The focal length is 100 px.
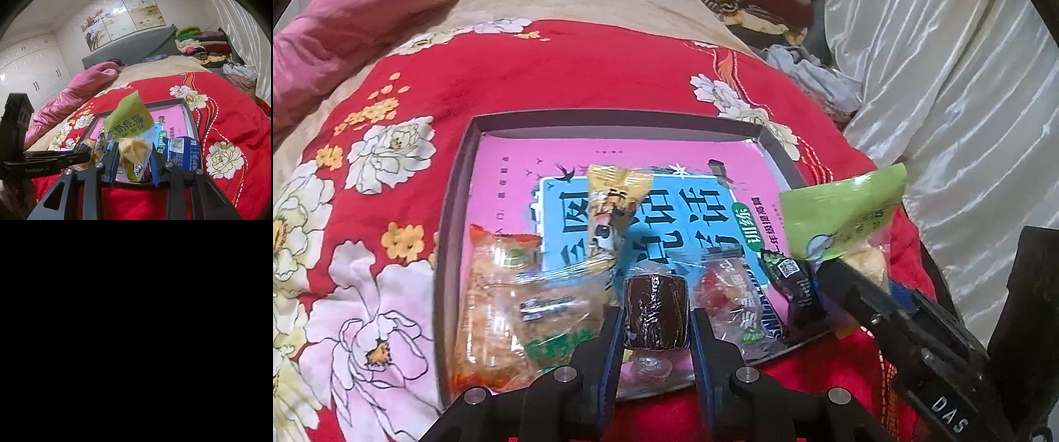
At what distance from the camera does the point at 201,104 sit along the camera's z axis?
250 mm

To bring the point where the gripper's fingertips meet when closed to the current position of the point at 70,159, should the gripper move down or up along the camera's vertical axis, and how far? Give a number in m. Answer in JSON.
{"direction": "down", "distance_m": 0.024}

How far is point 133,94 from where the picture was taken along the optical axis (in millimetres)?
98

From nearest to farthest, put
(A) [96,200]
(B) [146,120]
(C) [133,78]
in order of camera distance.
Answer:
(A) [96,200] → (B) [146,120] → (C) [133,78]

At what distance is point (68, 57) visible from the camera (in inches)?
82.79

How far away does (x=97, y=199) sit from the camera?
43mm

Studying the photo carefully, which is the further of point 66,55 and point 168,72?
point 66,55

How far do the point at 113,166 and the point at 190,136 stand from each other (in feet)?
0.567

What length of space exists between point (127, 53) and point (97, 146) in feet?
6.733

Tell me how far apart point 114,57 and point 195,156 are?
2239mm

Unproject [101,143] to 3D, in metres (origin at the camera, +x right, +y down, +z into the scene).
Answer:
(-0.074, 0.057, 0.222)

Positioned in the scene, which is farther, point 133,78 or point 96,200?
point 133,78

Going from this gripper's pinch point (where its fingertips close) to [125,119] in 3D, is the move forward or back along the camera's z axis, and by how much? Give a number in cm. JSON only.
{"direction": "back", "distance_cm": 2.2}

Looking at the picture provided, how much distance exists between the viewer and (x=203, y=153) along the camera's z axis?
157 millimetres

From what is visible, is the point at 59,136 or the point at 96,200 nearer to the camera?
the point at 96,200

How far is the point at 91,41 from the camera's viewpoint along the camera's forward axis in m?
1.838

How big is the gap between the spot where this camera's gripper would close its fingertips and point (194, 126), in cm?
13.1

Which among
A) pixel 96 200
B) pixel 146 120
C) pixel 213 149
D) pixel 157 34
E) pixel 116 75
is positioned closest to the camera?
pixel 96 200

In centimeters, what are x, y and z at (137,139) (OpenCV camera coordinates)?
(0.3, 2.1, 10.0)

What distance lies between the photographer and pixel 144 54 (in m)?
1.691

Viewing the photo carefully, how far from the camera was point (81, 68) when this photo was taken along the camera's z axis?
2246 mm

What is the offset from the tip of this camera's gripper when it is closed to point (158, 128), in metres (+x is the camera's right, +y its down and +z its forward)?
(0.059, -0.012, 0.122)

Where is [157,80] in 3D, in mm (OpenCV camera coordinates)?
(126, -208, 540)

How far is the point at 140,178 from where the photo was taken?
0.326ft

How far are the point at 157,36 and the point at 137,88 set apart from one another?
170.2 centimetres

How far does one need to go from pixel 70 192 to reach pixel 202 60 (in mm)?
1631

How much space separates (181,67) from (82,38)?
8.393ft
